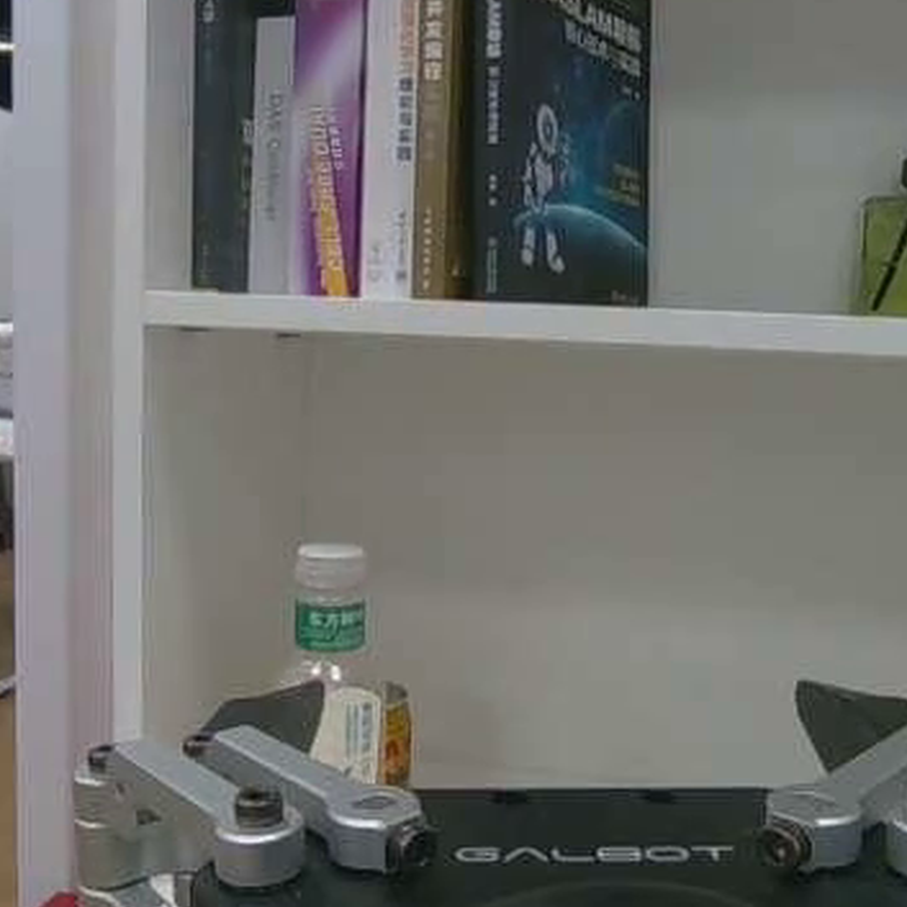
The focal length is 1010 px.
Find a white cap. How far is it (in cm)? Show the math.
Location: (327, 569)
Opposite edges: (296, 566), (366, 566)
Apparent size = 366 - 296 = 70 px
True size: about 3.9 cm
Distance from the camera = focal length * true size / apparent size = 1010 * 3.9 / 70 = 56.3 cm
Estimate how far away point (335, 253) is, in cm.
59.0
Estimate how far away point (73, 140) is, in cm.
80.5
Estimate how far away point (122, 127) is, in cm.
53.6
